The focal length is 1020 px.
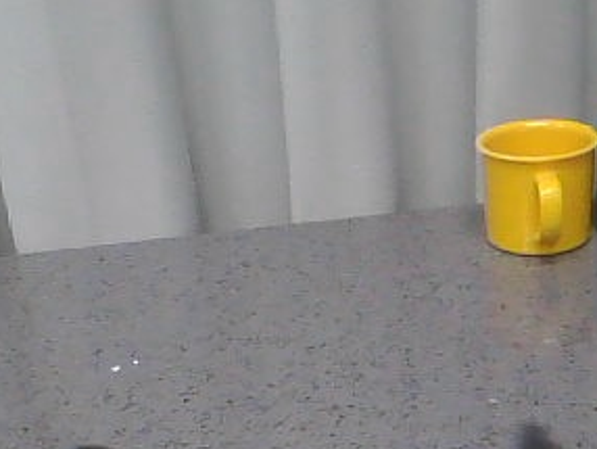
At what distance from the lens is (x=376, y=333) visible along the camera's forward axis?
0.570 meters

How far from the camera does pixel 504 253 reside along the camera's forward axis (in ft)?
2.134

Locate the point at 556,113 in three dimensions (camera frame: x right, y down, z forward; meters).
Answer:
(0.178, -0.076, 0.710)

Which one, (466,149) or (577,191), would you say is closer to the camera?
(577,191)

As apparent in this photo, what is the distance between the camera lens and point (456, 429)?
476mm

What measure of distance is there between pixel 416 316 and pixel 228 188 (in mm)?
207

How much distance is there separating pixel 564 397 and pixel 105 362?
252 millimetres

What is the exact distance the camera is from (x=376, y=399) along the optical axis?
0.507 metres

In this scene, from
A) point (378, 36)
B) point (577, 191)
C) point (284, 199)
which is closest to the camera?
point (577, 191)

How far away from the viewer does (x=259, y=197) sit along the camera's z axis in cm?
73.5

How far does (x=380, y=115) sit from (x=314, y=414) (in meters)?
0.269

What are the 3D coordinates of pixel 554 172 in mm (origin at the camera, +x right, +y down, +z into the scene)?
(152, -31, 609)

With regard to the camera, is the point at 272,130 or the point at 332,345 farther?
the point at 272,130

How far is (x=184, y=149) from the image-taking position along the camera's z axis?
0.716m

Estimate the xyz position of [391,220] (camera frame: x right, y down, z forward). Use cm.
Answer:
(6.6, -0.3, 72.4)

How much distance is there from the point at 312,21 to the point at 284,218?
142 millimetres

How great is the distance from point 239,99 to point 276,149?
0.043m

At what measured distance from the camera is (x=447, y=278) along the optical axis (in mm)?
625

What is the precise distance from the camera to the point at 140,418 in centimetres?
51.4

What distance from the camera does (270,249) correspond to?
27.54 inches

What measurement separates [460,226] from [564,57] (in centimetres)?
13.4

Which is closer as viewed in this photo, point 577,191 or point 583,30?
point 577,191

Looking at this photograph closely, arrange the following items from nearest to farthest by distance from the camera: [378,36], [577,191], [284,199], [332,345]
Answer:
[332,345] → [577,191] → [378,36] → [284,199]
